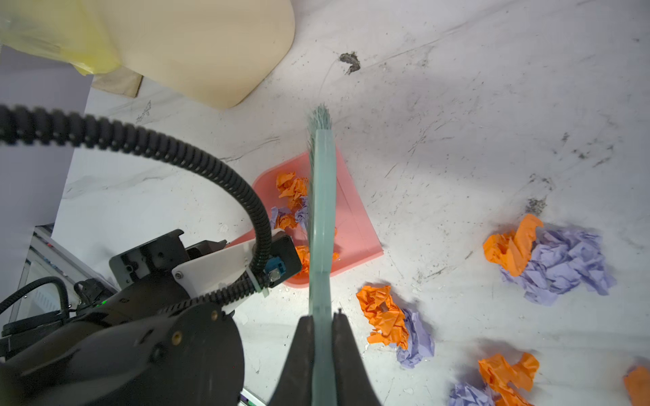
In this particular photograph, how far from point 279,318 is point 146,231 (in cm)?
27.5

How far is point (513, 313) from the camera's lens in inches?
8.98

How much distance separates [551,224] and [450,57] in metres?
0.193

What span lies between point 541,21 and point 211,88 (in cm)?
37.4

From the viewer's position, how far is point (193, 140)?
369 millimetres

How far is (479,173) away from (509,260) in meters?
0.087

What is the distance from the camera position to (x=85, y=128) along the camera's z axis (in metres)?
0.068

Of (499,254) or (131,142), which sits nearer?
(131,142)

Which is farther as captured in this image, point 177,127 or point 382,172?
point 177,127

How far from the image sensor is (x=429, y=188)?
25.6cm

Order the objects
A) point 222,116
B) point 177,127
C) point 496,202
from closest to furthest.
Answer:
point 496,202
point 222,116
point 177,127

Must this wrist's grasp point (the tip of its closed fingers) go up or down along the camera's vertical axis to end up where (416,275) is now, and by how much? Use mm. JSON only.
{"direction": "down", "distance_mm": 33}

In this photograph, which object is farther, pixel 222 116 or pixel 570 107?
pixel 222 116

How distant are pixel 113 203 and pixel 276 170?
341 mm

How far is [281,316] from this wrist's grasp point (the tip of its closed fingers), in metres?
0.236

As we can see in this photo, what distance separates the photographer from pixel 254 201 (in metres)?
0.120

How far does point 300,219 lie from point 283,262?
0.368 ft

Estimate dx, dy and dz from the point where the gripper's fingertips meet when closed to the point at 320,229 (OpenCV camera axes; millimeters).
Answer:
(1, -36, 12)

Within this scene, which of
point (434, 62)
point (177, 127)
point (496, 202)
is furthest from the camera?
point (177, 127)

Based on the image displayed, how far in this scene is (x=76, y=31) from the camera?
178 millimetres

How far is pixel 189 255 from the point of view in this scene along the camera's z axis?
0.649ft

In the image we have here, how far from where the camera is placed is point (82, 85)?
0.477 meters

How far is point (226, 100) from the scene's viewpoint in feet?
1.073

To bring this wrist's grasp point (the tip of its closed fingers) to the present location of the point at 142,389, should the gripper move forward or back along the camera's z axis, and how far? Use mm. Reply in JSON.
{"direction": "back", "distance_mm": 21}

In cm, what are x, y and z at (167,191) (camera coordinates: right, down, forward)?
(-25.5, -0.8, 37.9)

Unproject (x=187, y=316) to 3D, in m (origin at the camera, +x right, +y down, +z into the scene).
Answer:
(-0.056, 0.047, 0.096)

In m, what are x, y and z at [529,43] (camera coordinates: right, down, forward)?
(0.215, -0.148, 0.235)
